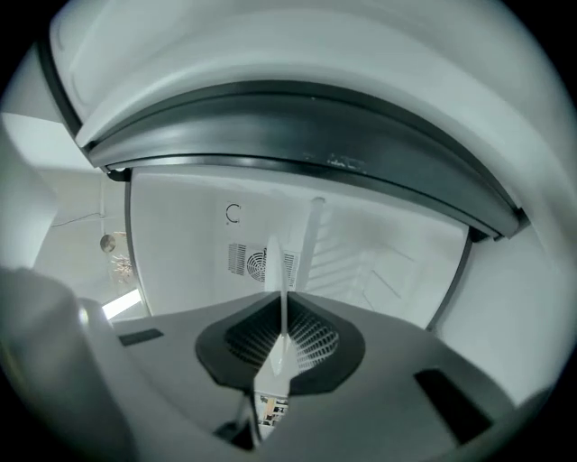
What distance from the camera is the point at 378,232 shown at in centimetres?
27.9

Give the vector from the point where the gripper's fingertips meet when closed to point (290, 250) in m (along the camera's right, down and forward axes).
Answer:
(0.014, 0.002, 0.218)

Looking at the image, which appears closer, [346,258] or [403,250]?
[403,250]

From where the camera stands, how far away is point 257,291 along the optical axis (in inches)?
13.91

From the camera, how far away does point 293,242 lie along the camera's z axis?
32.0 cm

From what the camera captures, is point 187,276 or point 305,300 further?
point 187,276

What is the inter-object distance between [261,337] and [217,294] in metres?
0.379

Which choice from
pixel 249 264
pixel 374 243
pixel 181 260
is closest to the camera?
pixel 181 260

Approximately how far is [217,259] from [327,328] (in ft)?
1.200

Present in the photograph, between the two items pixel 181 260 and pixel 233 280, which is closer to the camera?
pixel 181 260

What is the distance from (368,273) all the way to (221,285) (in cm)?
40.2

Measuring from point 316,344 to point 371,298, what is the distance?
250 mm

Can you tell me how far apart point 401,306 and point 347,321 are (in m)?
0.193

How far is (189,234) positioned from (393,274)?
40.5 centimetres

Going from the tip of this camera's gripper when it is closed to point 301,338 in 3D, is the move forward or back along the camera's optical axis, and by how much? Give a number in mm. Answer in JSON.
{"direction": "back", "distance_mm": 23}

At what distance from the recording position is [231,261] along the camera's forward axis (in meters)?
0.351

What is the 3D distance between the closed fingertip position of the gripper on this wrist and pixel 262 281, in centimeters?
26.2

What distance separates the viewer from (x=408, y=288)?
0.519ft

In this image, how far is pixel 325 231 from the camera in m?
0.310

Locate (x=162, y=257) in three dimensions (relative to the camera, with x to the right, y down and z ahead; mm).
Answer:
(-218, 52, 186)

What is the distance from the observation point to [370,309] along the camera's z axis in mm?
235

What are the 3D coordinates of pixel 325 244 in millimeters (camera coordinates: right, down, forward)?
(91, 41, 317)

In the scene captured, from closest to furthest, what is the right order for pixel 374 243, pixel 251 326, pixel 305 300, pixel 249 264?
1. pixel 251 326
2. pixel 305 300
3. pixel 374 243
4. pixel 249 264

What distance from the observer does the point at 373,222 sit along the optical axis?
0.927 feet

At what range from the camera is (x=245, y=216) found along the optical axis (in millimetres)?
322

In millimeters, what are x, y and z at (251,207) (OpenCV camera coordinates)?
(-87, -49, 316)

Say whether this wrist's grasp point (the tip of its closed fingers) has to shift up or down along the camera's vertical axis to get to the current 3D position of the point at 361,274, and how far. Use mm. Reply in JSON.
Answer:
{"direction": "down", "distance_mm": 66}
